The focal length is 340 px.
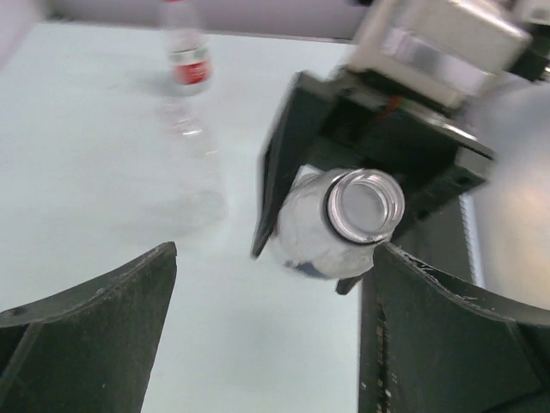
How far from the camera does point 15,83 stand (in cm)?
63.2

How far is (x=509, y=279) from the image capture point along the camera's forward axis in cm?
44.8

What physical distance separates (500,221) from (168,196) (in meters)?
0.495

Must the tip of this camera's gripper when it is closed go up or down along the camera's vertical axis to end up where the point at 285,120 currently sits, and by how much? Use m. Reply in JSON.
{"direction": "up", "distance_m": 0.065}

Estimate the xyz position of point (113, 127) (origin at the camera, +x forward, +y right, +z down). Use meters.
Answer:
(0.579, -0.285, -0.141)

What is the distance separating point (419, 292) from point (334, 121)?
0.128 meters

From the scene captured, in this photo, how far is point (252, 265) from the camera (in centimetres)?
46.2

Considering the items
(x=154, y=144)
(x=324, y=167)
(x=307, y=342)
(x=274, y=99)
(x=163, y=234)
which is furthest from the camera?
(x=274, y=99)

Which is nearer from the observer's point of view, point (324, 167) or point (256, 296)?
point (324, 167)

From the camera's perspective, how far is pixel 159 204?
508 millimetres

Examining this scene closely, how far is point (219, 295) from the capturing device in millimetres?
444

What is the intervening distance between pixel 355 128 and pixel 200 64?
45.6 centimetres

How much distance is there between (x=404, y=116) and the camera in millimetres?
172

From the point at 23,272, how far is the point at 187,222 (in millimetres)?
234

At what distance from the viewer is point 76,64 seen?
2.152 feet

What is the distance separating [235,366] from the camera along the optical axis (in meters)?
0.404

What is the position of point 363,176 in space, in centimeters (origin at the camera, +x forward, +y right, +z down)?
(14.4, 3.7, -1.4)

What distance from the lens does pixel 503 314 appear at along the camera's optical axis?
7.3 centimetres

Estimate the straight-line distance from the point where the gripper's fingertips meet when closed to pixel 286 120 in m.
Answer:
0.070

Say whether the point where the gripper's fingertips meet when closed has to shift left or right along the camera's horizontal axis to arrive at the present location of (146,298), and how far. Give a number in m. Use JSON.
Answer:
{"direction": "left", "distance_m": 0.044}

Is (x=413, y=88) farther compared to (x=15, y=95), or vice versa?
(x=15, y=95)

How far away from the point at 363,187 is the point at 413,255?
1.188ft

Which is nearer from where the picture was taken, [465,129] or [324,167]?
[465,129]

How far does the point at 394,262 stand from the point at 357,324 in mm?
335

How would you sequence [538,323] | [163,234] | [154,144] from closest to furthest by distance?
1. [538,323]
2. [163,234]
3. [154,144]

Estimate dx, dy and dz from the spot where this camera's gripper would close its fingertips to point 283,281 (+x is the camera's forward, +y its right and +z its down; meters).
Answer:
(0.302, 0.009, 0.080)

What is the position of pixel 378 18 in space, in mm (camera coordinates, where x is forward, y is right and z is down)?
(140, 42, -80)
